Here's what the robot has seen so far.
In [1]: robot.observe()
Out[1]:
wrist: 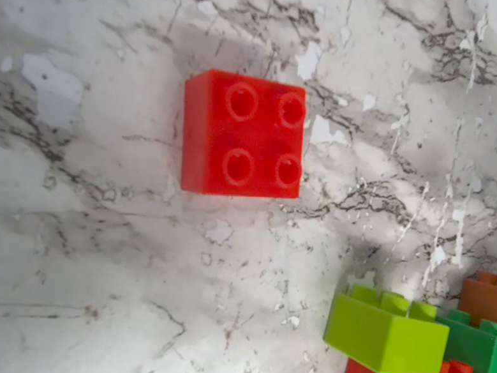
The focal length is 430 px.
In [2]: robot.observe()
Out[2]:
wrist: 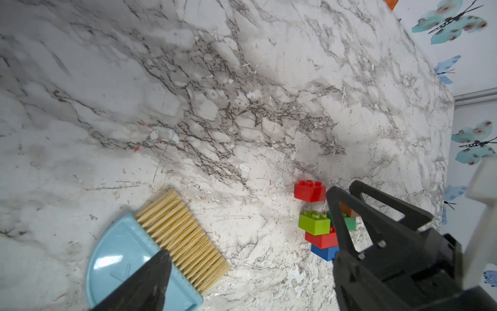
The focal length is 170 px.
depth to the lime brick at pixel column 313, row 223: 24.0 cm
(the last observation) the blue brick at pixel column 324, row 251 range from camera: 25.6 cm
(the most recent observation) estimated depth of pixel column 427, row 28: 43.1 cm
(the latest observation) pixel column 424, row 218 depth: 17.4 cm
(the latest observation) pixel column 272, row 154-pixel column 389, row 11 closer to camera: pixel column 272, row 154
